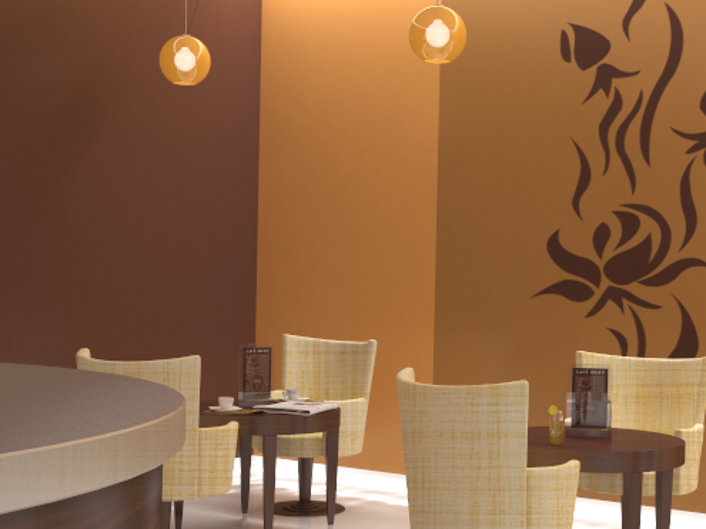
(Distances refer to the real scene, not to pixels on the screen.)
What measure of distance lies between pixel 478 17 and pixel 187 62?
1825 millimetres

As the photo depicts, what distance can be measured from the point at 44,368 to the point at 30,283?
3.60 metres

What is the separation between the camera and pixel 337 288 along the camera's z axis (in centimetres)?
854

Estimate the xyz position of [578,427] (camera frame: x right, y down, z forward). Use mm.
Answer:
(1032, 745, 5715)

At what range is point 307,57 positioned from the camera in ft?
28.7

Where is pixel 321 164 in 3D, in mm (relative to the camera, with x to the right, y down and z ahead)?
(-207, -676, 8651)

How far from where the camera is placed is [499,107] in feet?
25.5

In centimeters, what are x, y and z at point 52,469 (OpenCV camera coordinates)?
(-52, 36, 224)

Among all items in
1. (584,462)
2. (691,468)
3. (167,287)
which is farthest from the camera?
(167,287)

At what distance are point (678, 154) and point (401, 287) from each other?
6.78 ft

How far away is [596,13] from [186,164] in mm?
2847

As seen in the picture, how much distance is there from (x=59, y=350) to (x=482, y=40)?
3170 millimetres

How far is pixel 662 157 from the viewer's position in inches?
280

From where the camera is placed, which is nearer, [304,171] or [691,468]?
[691,468]

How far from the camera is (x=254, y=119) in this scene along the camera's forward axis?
353 inches

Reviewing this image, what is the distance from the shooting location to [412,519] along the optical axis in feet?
16.5

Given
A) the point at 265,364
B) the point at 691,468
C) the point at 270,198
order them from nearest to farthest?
1. the point at 691,468
2. the point at 265,364
3. the point at 270,198

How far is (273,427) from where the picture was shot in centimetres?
635

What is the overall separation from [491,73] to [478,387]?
353cm

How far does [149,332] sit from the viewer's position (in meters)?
8.18

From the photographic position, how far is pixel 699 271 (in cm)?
696

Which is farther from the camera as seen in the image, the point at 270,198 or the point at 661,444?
the point at 270,198

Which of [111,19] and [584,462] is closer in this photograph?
[584,462]
